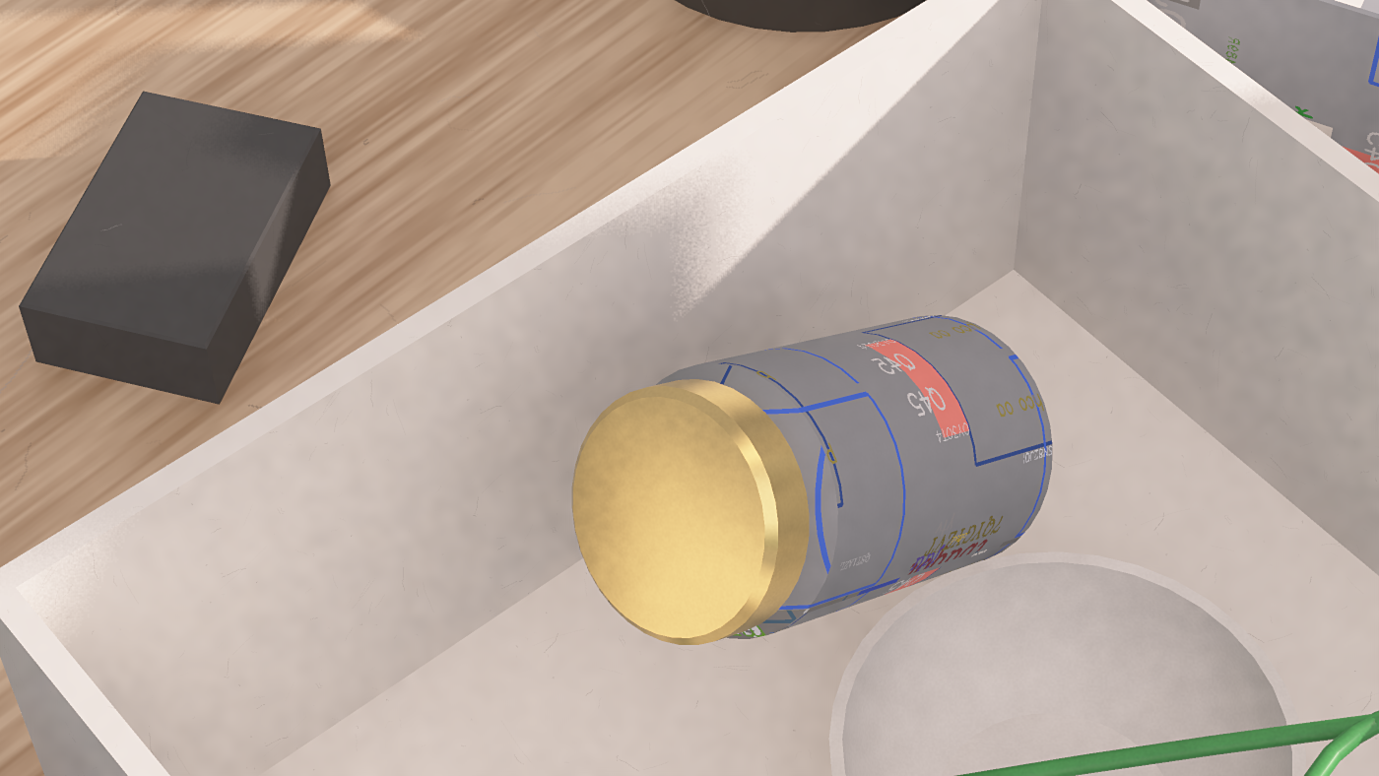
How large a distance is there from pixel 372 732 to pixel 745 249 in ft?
0.48

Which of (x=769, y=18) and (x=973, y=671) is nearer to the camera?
(x=973, y=671)

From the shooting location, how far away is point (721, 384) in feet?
2.02

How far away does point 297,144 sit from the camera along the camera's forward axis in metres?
0.79

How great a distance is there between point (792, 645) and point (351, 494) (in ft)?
0.42

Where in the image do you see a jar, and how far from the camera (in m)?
[810,478], 0.609 m

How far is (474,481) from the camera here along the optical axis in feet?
2.21

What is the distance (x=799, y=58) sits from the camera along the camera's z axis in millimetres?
842

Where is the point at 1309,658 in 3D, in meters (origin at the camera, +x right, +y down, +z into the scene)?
(0.152, 0.066, 0.707)

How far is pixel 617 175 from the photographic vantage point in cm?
81.5

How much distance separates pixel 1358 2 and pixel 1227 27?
1.42 inches

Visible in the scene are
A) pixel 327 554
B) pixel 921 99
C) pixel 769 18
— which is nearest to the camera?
pixel 327 554

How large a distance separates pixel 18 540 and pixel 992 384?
0.840ft

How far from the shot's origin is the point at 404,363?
2.053 feet

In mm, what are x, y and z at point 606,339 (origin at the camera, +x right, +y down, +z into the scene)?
(-19, -11, 673)

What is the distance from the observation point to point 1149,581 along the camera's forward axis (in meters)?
0.68

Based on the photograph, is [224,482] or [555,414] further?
[555,414]

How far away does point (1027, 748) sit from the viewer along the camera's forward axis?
688 millimetres
